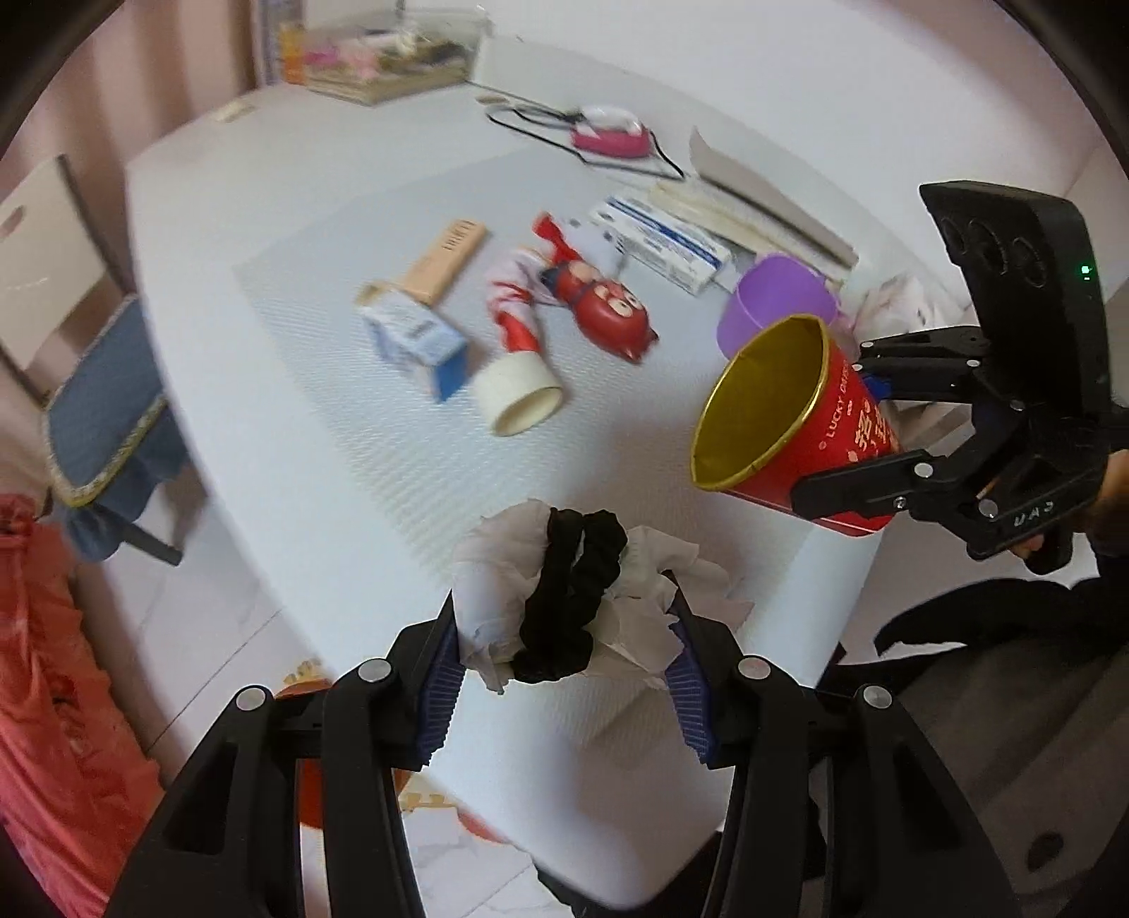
Prompt: Which horizontal direction in the frame leads the purple cup to the tape roll?
Response: left

Prompt: Is the tape roll too wide to be grasped by fingers that can open only to 16 millimeters? Return a boolean.
Response: true

